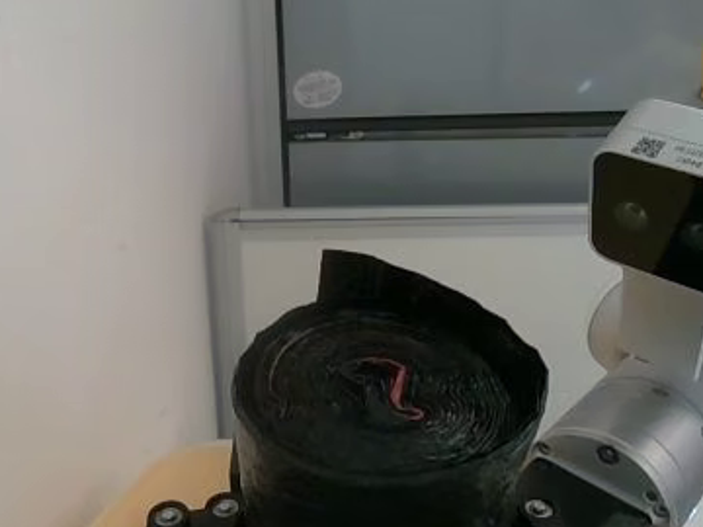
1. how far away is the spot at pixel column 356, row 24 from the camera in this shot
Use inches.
roughly 42.9 in
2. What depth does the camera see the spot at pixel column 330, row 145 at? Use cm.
roughly 111.9 cm
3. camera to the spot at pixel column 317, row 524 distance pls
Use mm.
roughly 116 mm
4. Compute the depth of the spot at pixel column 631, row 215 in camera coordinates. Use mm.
roughly 211 mm
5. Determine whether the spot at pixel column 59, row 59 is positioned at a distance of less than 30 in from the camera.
yes
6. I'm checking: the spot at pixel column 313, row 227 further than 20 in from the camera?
yes
